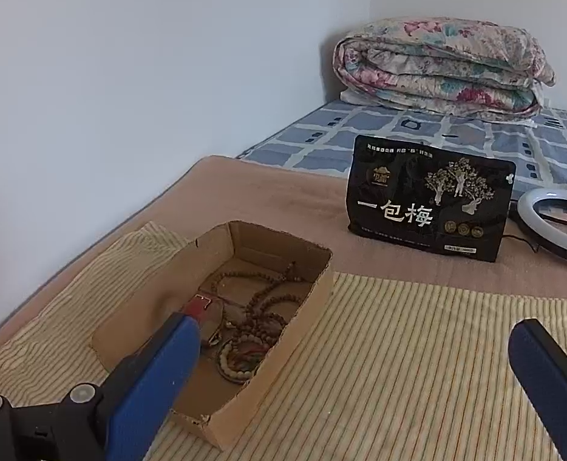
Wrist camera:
Report the depth value at the box at pixel (288, 331). Use a full sentence.
From the look of it, the box at pixel (288, 331) is 354 mm from the camera.

what is distance of the black snack bag at pixel (430, 207) to the camera
Use a full sentence.
From the lens, the black snack bag at pixel (430, 207) is about 496 mm away.

the spot at pixel (424, 59) further from lens than the spot at pixel (393, 362)
(yes/no)
Yes.

